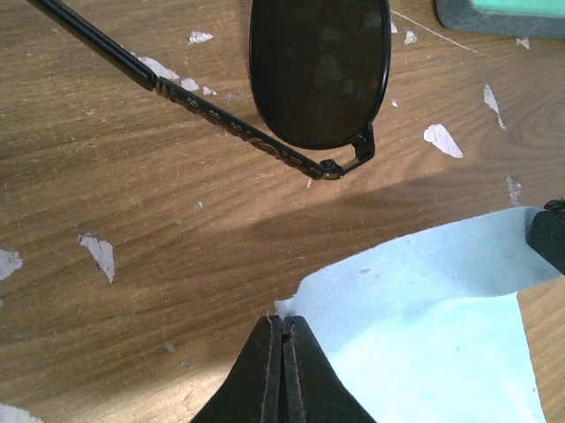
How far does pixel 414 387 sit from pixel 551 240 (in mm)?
75

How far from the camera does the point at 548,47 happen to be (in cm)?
16.7

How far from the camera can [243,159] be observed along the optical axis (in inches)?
4.61

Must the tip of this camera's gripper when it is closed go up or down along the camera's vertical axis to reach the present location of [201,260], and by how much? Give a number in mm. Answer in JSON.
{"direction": "up", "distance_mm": 19}

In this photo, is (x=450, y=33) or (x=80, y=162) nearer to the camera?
(x=80, y=162)

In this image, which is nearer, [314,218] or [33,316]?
[33,316]

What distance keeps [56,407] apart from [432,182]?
0.152 metres

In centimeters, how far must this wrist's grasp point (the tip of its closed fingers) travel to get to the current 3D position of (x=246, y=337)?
2.8

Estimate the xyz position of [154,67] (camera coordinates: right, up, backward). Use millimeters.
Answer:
(-40, 46, -107)

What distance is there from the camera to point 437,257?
0.431ft

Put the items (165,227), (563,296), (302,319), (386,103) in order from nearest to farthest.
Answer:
(302,319) → (165,227) → (386,103) → (563,296)

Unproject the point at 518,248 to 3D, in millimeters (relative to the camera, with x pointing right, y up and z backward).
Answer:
(93, -13, -134)

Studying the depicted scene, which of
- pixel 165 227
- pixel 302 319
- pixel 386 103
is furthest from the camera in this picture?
pixel 386 103

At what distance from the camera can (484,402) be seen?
15.1 centimetres

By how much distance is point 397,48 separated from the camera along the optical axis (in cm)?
13.7

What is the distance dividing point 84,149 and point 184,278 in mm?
49

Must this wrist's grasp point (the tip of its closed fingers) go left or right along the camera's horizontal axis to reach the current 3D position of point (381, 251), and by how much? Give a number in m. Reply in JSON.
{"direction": "right", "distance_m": 0.035}

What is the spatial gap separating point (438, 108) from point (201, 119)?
98 millimetres

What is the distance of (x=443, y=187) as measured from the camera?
14.6 cm

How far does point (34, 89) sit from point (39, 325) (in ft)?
0.220

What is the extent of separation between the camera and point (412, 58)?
0.458 ft

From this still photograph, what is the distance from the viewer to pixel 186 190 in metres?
0.111

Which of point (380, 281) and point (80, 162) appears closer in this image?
point (80, 162)

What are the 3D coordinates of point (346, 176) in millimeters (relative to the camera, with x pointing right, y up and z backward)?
(25, 15, -130)

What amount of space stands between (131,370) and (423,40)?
0.163 metres

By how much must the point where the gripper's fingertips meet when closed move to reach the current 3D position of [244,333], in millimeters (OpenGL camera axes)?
(-13, -6, -23)

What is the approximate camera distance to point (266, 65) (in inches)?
4.26
